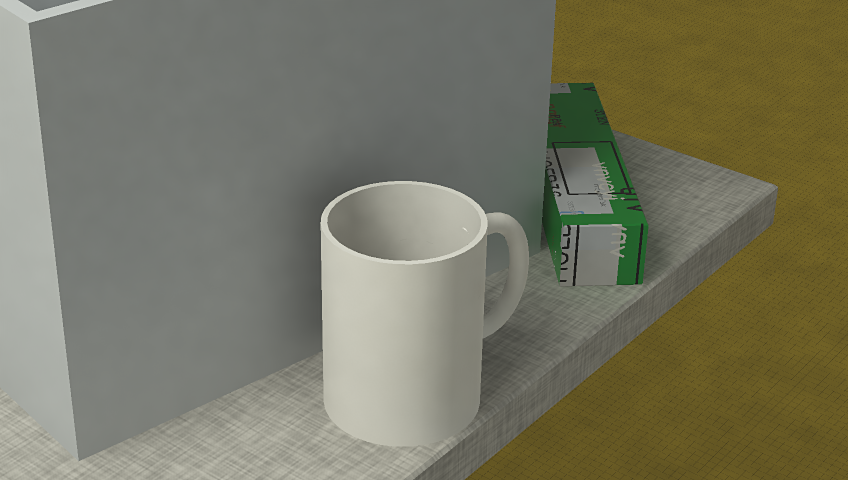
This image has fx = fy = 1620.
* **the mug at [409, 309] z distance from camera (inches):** 28.7
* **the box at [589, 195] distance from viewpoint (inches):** 35.6
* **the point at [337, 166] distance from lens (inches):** 31.1
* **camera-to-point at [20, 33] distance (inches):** 25.7
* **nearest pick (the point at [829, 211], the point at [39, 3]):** point at [39, 3]
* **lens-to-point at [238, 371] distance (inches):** 31.5
